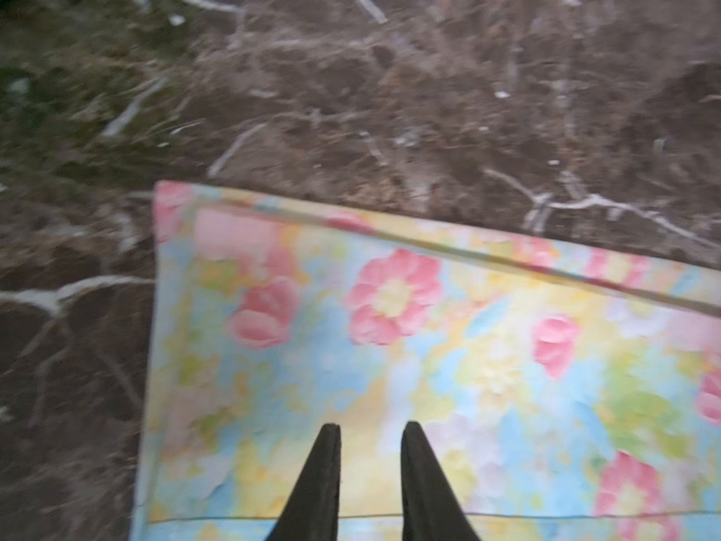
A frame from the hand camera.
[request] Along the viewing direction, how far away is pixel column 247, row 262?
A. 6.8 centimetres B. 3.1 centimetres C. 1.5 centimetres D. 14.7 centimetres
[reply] D
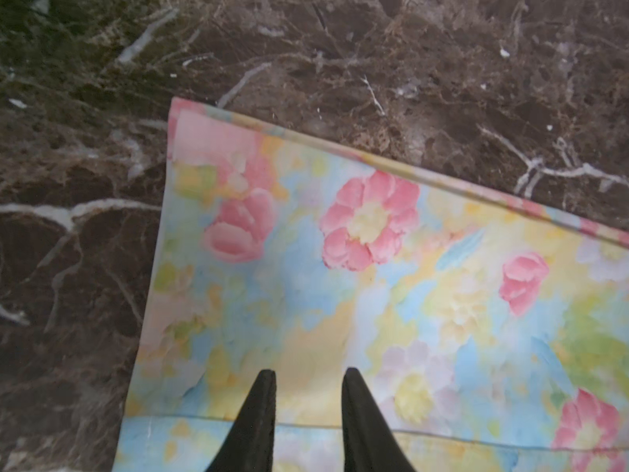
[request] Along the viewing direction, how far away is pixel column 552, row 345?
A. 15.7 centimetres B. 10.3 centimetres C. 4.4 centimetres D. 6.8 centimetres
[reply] A
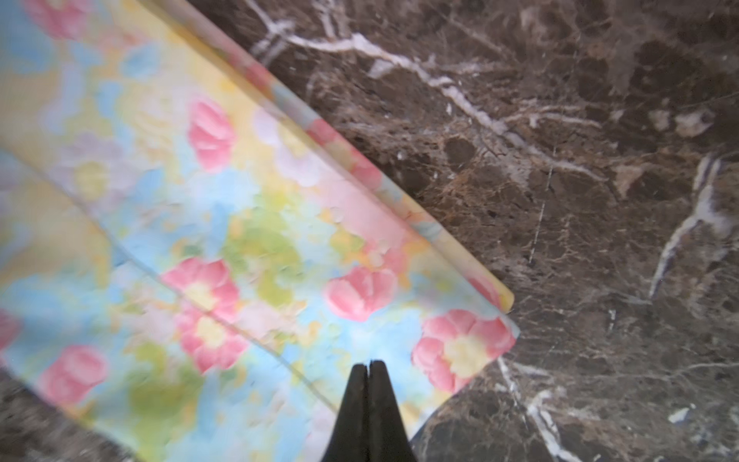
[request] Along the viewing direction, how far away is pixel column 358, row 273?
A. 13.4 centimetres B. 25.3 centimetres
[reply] A
